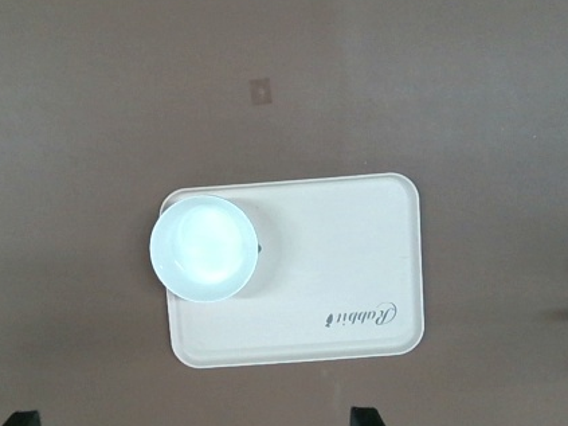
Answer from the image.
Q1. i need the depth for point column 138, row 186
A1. 0.607 metres

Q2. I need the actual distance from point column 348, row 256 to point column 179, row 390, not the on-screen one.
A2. 0.266 metres

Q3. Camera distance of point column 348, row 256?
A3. 0.632 metres

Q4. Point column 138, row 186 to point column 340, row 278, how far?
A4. 0.265 metres

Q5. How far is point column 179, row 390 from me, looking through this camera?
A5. 0.631 metres

